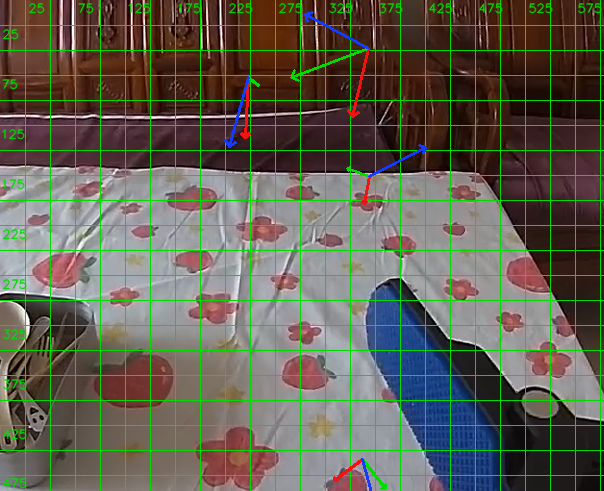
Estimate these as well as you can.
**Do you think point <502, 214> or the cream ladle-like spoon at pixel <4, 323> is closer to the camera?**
cream ladle-like spoon at pixel <4, 323>

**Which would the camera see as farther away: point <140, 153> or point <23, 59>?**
point <23, 59>

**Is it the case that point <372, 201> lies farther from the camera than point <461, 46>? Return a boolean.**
false

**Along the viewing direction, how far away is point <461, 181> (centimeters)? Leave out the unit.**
92.2

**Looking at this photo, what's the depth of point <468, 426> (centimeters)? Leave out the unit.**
9.1

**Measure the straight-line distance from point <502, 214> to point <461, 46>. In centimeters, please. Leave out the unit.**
81.1

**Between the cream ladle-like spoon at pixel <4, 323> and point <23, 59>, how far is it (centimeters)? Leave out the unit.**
124.3

